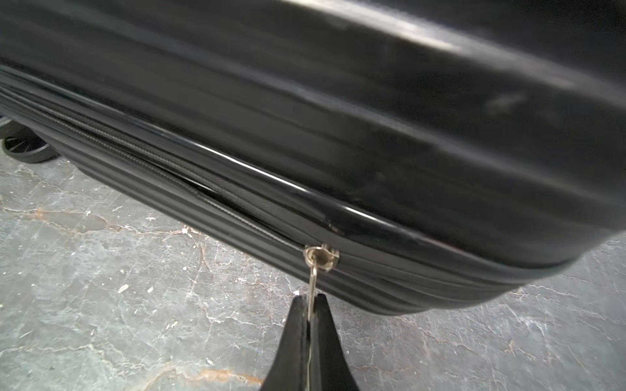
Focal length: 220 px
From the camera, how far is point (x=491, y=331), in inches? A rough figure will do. 7 in or so.
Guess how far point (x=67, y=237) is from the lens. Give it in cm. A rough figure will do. The depth is 18 cm.
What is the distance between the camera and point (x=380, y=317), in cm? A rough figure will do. Roughly 18 cm.
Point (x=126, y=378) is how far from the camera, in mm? 142 mm or so.
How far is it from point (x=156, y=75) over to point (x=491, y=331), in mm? ~278 mm
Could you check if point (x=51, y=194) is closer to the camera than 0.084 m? No
